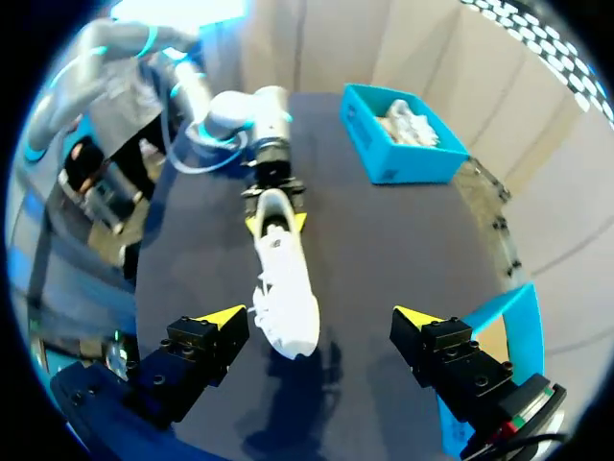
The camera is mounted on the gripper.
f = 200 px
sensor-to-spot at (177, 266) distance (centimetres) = 36.8
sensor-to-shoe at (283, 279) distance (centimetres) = 30.1
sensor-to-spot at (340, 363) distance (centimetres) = 32.3
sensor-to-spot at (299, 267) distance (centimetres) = 31.8
